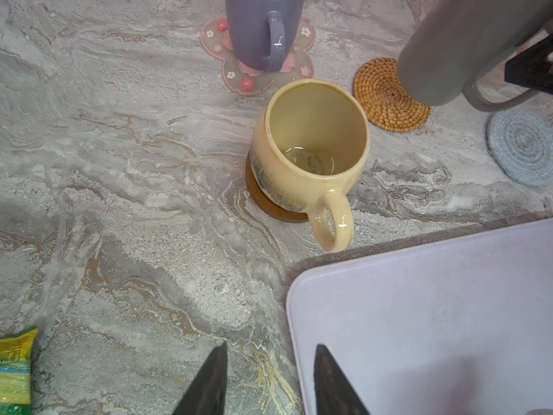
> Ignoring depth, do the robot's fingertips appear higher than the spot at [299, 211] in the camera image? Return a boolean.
False.
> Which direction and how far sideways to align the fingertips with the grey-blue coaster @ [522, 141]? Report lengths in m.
About 0.336 meters to the right, I think.
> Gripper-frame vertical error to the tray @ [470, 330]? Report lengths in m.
The up/down offset of the tray @ [470, 330] from the tool axis, in gripper coordinates, is 0.130 meters down.
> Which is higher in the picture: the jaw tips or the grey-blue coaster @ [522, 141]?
The grey-blue coaster @ [522, 141] is higher in the picture.
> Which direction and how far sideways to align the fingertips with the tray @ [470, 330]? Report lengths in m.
About 0.211 meters to the right, I think.
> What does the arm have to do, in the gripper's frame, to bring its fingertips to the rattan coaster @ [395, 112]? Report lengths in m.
It's 0.160 meters to the right, 0.056 meters up and 0.279 meters forward.
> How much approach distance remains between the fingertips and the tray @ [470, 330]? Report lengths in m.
0.120 meters more.
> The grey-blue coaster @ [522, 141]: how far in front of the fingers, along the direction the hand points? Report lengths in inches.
I'd say 10.8 inches.
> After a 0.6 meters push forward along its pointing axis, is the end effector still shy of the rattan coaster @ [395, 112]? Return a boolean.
False
